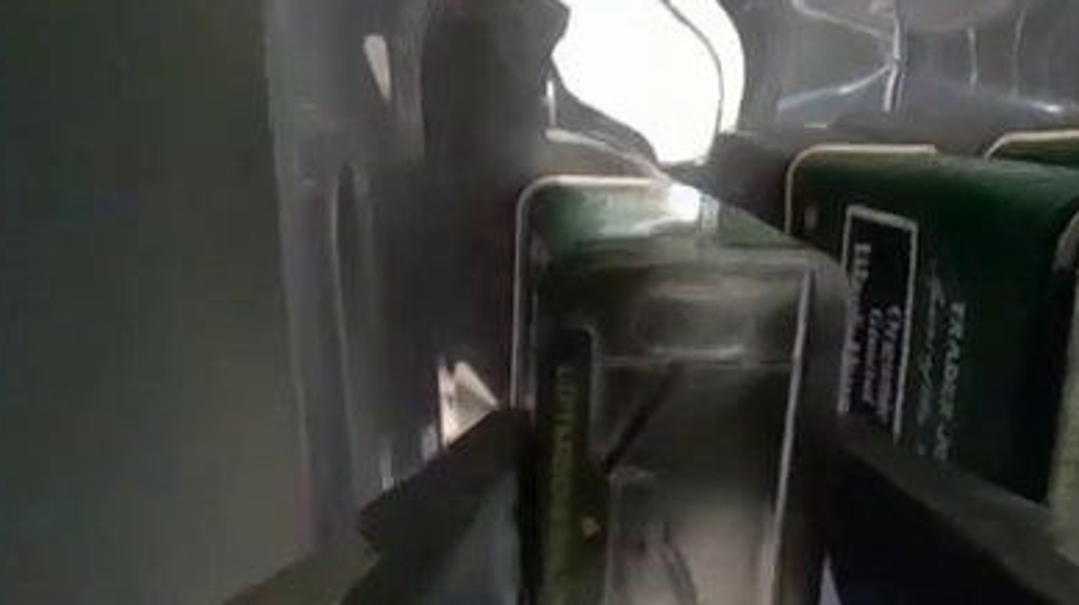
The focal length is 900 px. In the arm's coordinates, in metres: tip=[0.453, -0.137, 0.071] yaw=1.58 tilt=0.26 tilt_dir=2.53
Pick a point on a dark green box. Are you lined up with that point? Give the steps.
Dark green box: pixel (667, 414)
Where the gripper would land: (679, 450)
Error right in the picture ≈ -0.006 m
Error up in the picture ≈ 0.010 m
Picture right, in the arm's axes = (cos(yaw), sin(yaw)) = (cos(1.58), sin(1.58)) = (-0.009, 1.000)
Picture up, in the arm's axes = (-sin(yaw), cos(yaw)) = (-1.000, -0.009)
Move = error right × picture right + error up × picture up = -0.006 × (-0.009, 1.000) + 0.010 × (-1.000, -0.009) = (-0.010, -0.006) m
New position = tip + move = (0.453, -0.137) + (-0.010, -0.006) = (0.443, -0.143) m
Distance to move = √((-0.010)² + (-0.006)²) = 0.012 m
Lined up (within 0.02 m)? 0.012 < 0.02, so yes
